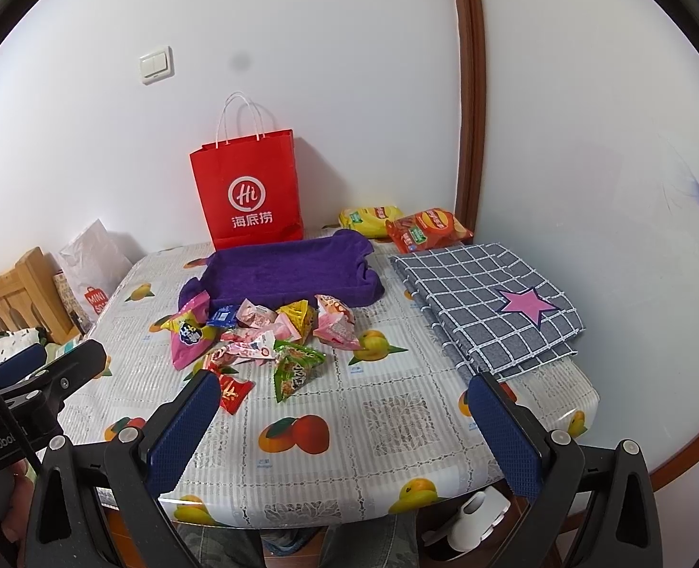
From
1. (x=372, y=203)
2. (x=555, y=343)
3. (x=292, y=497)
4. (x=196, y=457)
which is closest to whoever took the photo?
(x=292, y=497)

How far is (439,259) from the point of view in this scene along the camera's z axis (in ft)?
1.90

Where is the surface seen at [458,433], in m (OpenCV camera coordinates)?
(0.129, 0.174, 0.295)

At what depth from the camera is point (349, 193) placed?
2.551ft

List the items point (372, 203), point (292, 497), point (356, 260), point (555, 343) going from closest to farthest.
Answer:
point (292, 497)
point (555, 343)
point (356, 260)
point (372, 203)

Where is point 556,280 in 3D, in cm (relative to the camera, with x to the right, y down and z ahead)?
(43.7, -0.9, 50.8)

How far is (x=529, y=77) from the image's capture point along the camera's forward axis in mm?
424

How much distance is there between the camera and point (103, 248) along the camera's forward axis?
591 mm

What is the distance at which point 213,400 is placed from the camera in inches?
3.85

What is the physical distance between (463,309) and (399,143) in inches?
19.81

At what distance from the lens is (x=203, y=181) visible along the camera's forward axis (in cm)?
56.8

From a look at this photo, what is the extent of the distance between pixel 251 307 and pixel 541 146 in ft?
2.15

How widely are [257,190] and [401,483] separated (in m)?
0.60

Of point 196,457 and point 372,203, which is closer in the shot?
point 196,457

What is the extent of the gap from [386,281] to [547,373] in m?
0.34

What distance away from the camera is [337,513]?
0.23 m

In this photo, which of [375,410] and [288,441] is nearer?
[288,441]

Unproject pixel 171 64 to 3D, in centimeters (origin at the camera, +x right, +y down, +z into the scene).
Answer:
(-43.3, -54.2, 46.6)

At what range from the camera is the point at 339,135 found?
0.68 metres

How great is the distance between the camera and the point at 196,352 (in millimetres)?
406

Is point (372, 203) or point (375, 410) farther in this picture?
point (372, 203)

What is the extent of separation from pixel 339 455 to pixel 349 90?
74.3 cm

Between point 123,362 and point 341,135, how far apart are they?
70.3cm
